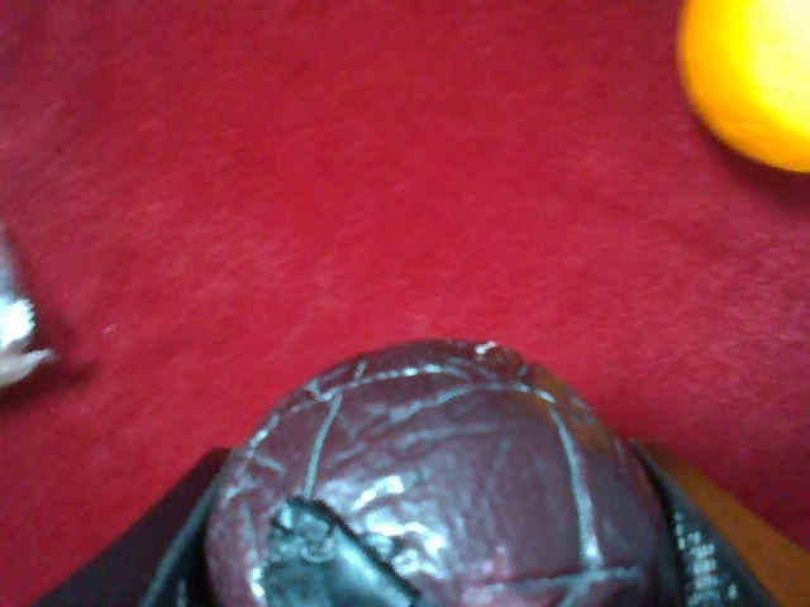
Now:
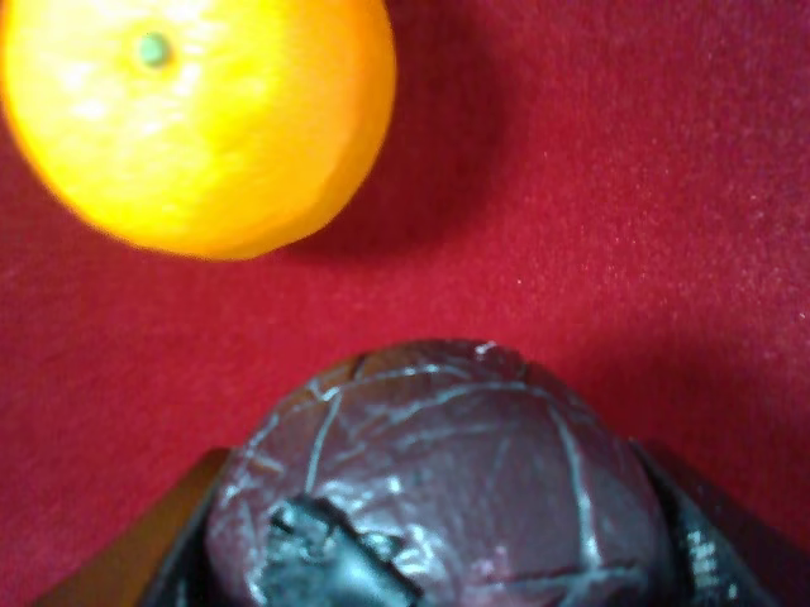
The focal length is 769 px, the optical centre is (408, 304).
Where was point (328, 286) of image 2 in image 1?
[746, 208]
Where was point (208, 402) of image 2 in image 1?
[610, 259]
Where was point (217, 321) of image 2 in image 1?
[649, 199]
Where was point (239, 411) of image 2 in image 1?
[630, 275]
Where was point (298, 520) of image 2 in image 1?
moved
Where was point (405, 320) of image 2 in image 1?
[789, 258]
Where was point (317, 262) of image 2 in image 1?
[748, 185]
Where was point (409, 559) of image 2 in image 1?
moved
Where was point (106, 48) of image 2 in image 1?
out of view
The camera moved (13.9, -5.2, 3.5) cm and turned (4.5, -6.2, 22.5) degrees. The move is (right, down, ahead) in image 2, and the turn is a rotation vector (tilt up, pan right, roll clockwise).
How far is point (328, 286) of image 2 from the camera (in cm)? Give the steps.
Match in image 1: (746, 208)
Lens distortion: small
Without the rotation = (746, 208) rotated by (-4.5, 6.2, -22.5) degrees = (788, 121)
Disparity in x = 788 - 328 = 460 px
Pixels from centre = 788 - 408 = 380 px
Depth = (focal length * move right - pixels from centre * move ahead) / disparity = (769 * 13.9 - 380 * 3.5) / 460 = (10689.1 - 1330) / 460 = 9359.1 / 460 = 20.3 cm
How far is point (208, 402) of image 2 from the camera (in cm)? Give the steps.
Match in image 1: (610, 259)
Lens distortion: small
Without the rotation = (610, 259) rotated by (-4.5, 6.2, -22.5) degrees = (676, 225)
Disparity in x = 676 - 208 = 468 px
Pixels from centre = 676 - 408 = 268 px
Depth = (focal length * move right - pixels from centre * move ahead) / disparity = (769 * 13.9 - 268 * 3.5) / 468 = (10689.1 - 938) / 468 = 9751.1 / 468 = 20.8 cm
